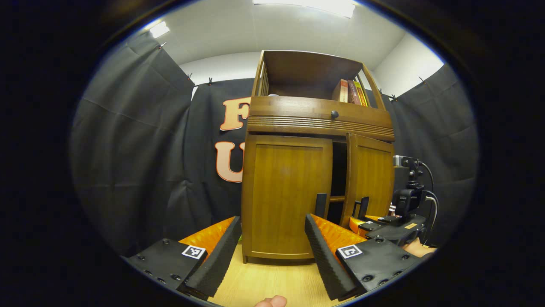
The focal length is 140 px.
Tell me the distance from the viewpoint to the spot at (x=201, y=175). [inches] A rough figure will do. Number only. 37
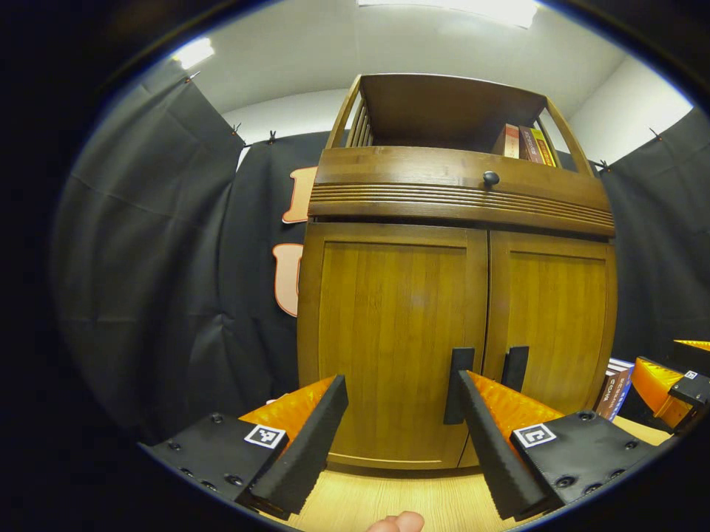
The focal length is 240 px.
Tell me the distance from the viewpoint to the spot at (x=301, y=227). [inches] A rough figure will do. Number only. 35
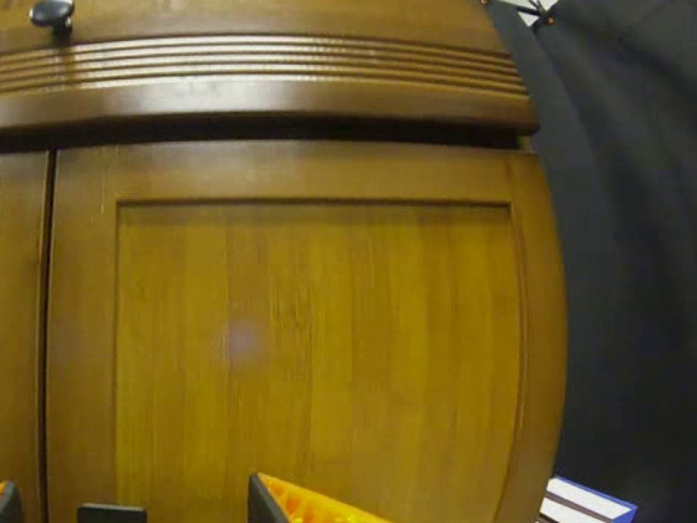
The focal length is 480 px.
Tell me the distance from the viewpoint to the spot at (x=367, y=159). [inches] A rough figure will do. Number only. 10
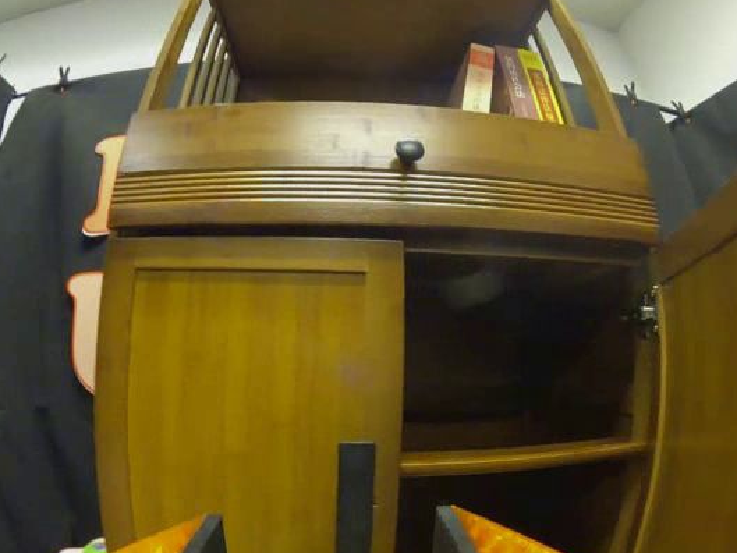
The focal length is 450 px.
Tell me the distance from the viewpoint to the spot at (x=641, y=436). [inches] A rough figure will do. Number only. 15
